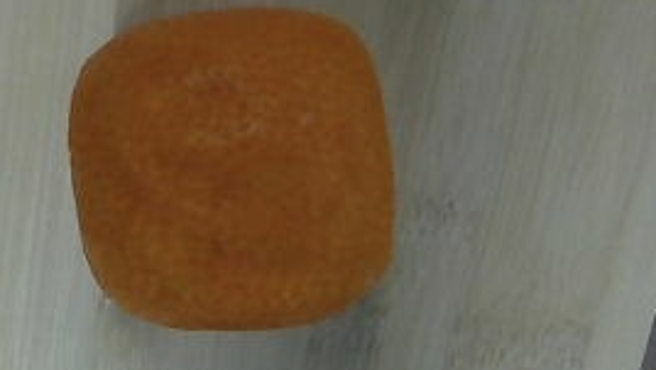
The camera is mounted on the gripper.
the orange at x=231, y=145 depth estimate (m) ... 0.198
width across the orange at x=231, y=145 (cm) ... 6.0
